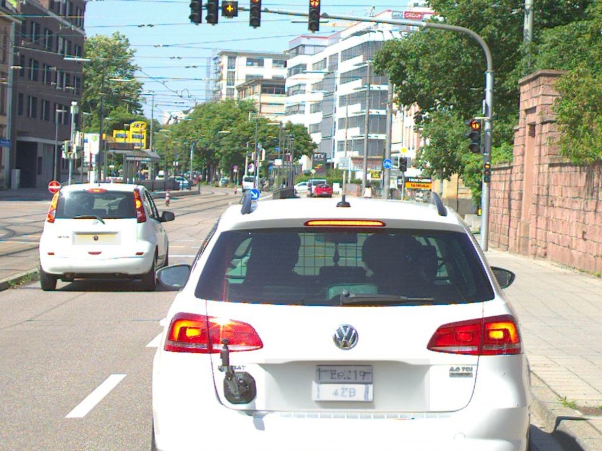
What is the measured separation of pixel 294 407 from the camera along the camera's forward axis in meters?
8.14

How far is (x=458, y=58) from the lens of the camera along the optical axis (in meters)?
59.1

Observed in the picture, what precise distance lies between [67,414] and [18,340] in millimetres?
6259

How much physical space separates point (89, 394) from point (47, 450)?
3107 mm

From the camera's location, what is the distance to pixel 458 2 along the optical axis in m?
58.5

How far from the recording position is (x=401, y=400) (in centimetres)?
845

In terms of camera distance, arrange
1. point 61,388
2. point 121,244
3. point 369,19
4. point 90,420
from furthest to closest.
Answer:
point 369,19 → point 121,244 → point 61,388 → point 90,420

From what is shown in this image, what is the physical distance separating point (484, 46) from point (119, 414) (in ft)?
150

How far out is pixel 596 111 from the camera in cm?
3417

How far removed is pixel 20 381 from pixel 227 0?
111 ft

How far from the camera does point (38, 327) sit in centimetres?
2161

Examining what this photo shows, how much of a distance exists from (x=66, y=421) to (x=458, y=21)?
4766 cm

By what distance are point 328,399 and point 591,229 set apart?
2827 cm

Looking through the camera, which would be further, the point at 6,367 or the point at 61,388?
the point at 6,367

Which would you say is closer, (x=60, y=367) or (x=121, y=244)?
(x=60, y=367)

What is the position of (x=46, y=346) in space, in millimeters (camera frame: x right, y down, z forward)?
(-2345, 1114, 18940)

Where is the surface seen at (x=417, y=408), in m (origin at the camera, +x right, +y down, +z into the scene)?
(0.48, 0.75, 8.46)

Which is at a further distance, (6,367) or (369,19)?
(369,19)

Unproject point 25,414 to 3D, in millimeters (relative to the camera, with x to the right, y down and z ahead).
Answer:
(-1814, 1240, 13532)

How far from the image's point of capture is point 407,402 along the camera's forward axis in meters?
8.30

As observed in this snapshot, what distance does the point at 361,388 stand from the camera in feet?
27.3

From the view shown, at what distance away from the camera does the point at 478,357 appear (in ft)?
27.7

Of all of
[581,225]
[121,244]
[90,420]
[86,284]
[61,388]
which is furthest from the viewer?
[581,225]
